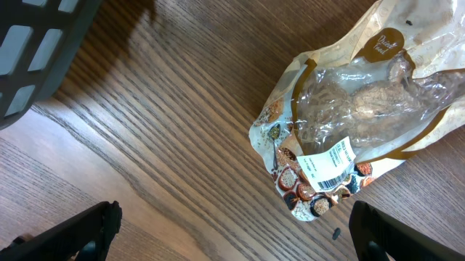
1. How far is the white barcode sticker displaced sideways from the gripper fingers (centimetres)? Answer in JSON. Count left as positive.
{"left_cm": -6.7}
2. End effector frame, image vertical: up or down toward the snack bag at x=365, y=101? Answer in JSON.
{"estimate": "up"}
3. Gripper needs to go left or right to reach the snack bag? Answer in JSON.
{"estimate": "right"}
